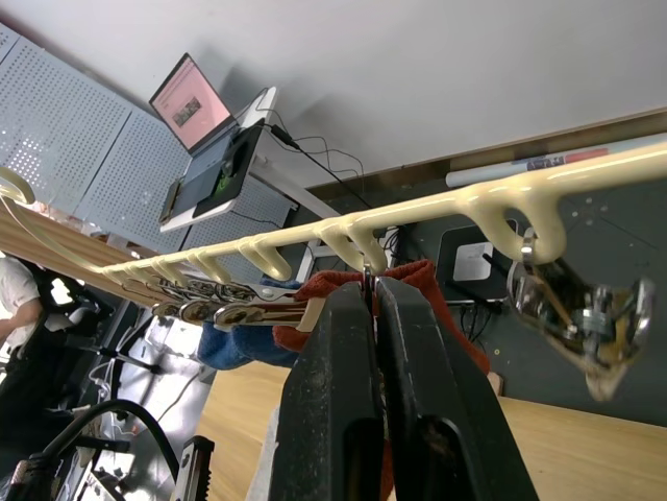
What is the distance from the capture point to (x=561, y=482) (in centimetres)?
26.3

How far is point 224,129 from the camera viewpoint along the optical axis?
4.194 feet

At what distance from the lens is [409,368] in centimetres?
6.4

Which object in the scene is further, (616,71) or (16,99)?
(16,99)

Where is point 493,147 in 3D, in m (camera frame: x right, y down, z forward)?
(0.470, -0.296, 1.187)

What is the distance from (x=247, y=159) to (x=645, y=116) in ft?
3.17

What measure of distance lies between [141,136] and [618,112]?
1.61m

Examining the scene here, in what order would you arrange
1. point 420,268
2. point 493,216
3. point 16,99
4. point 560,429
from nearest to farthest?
point 493,216, point 420,268, point 560,429, point 16,99

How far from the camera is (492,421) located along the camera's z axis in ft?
0.20

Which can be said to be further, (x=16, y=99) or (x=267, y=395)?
(x=16, y=99)

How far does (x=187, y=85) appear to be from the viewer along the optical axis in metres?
1.27

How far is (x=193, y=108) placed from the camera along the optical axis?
1.31m

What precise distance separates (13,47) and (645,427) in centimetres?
192.3

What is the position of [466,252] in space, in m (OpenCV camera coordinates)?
(0.352, 0.010, 1.076)

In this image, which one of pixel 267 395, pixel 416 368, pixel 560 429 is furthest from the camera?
pixel 267 395

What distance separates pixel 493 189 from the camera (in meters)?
0.09

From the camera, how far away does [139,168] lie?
161.5 cm

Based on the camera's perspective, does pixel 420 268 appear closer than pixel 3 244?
Yes

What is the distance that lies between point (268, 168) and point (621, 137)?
3.016ft

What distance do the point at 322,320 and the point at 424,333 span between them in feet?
0.06

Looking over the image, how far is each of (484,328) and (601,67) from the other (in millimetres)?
647

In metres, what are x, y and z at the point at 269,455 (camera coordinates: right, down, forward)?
(-0.075, 0.239, 0.464)

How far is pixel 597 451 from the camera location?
0.843 feet
